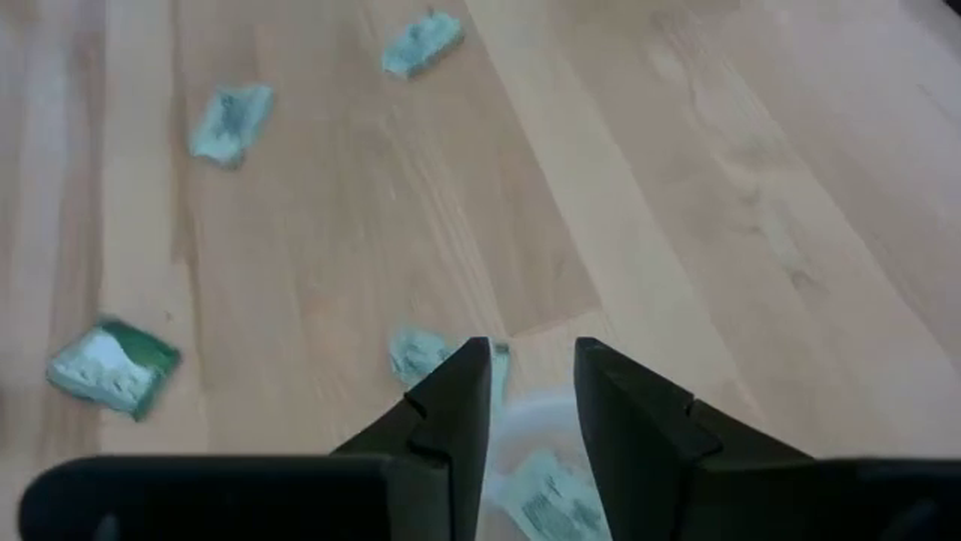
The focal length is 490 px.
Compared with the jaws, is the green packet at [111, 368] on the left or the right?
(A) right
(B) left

B

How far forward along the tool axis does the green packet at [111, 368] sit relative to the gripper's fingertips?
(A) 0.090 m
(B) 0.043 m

A

